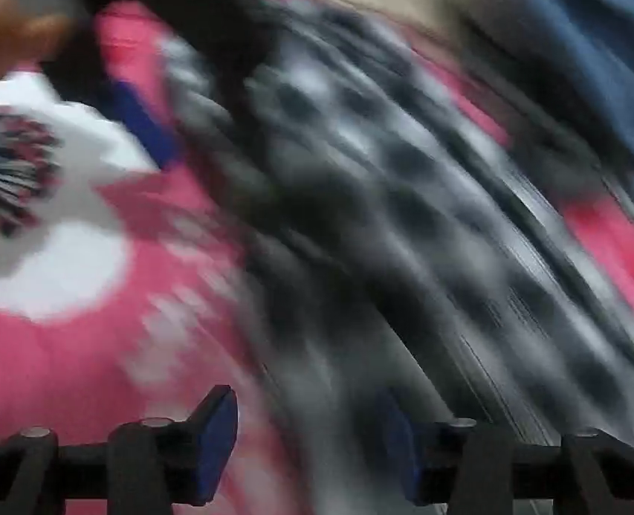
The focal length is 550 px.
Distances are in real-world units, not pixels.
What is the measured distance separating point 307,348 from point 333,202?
0.357 ft

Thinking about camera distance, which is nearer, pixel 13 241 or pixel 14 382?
pixel 14 382

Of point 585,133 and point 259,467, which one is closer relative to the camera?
point 259,467

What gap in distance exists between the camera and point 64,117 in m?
0.335

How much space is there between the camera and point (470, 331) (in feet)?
0.890

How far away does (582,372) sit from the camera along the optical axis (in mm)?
264

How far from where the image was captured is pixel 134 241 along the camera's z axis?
0.270m

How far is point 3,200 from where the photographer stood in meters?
0.270

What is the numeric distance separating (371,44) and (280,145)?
0.222 meters

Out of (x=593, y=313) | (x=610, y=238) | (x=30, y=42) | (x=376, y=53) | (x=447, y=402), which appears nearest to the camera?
(x=30, y=42)

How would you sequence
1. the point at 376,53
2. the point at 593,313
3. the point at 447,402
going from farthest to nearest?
the point at 376,53, the point at 593,313, the point at 447,402

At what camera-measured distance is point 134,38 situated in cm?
43.2

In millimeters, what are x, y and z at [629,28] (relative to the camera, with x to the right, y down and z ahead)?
(268, -198, 389)

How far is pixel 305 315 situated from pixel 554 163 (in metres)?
0.268

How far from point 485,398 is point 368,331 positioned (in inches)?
2.54

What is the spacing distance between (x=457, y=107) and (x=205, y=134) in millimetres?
226

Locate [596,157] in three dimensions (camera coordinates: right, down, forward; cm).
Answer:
(24.2, -8.7, 42.8)

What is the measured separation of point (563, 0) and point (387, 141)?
0.746 feet

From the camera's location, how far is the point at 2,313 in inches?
8.71

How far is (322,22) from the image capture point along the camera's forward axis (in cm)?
52.4

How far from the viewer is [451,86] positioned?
492 mm

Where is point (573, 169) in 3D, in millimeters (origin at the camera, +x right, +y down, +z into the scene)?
(206, -71, 405)

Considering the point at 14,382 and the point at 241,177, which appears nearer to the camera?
the point at 14,382
